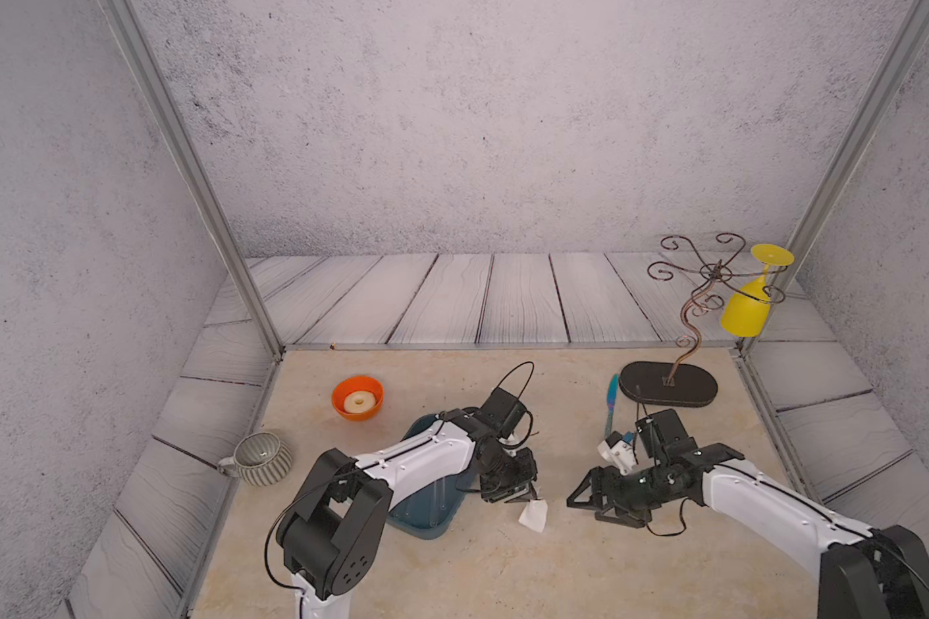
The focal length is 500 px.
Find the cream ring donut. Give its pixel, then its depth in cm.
(355, 402), 107.6 cm
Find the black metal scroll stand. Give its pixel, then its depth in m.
(680, 384), 1.129 m
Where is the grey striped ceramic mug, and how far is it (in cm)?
(250, 461), 100.8 cm
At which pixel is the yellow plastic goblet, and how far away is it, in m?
(746, 313), 0.988 m
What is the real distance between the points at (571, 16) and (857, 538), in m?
0.799
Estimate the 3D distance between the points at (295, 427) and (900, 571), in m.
1.020
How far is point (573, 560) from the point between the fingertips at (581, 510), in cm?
11.2
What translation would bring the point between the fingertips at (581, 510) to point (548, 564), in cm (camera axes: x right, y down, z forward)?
-5.1, 10.6, 3.9
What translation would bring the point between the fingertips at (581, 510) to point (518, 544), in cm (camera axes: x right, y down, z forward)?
-10.3, 7.9, 6.2
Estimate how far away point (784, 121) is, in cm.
87.9
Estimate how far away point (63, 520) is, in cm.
63.9
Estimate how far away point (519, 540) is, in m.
0.911
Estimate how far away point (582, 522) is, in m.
0.939
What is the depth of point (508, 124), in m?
0.881
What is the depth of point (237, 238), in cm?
104.2
